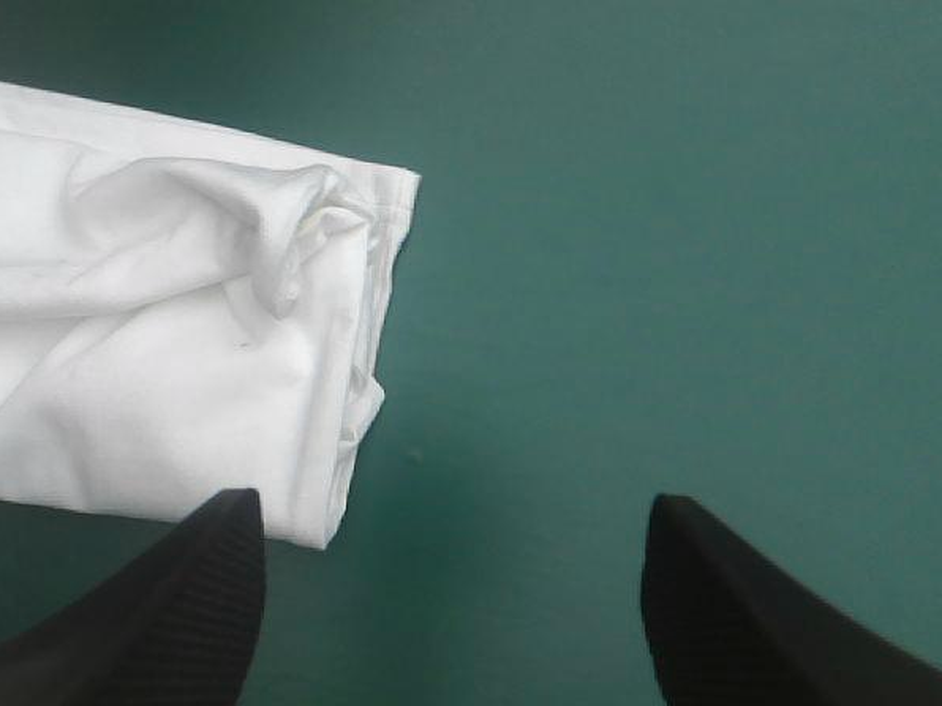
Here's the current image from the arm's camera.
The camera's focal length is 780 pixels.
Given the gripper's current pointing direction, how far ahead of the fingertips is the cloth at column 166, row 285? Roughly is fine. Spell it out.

One hundred fifty-eight millimetres.

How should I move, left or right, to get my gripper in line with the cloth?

Left.

